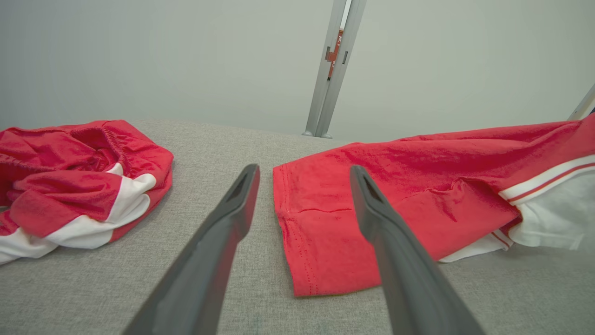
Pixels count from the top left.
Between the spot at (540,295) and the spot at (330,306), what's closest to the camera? spot at (330,306)
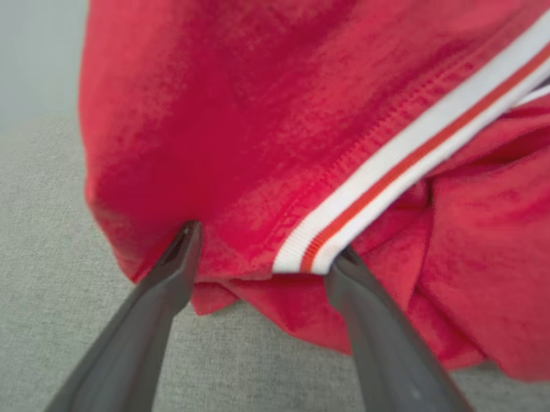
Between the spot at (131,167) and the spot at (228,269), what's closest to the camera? spot at (131,167)
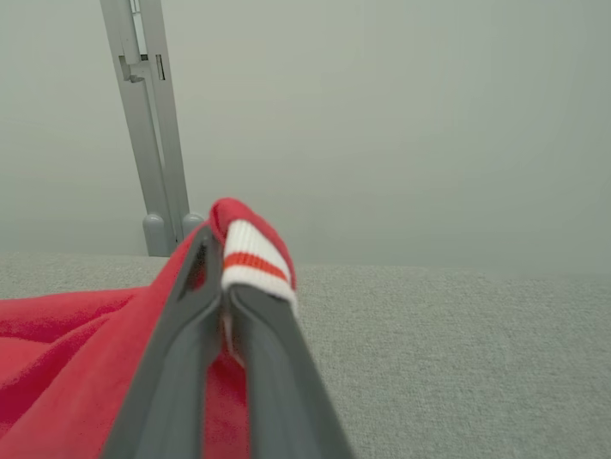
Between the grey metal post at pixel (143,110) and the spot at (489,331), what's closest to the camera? spot at (489,331)
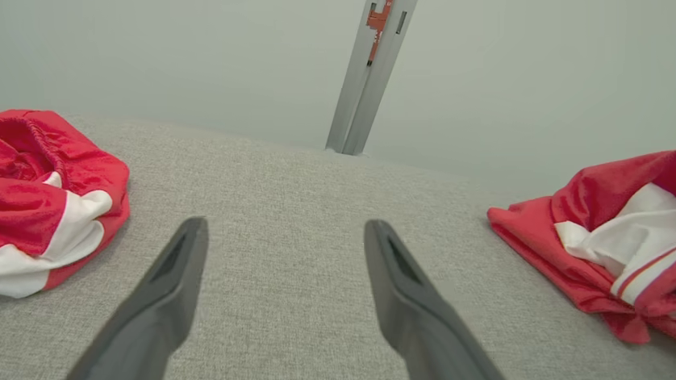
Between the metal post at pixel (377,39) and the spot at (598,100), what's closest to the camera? metal post at pixel (377,39)
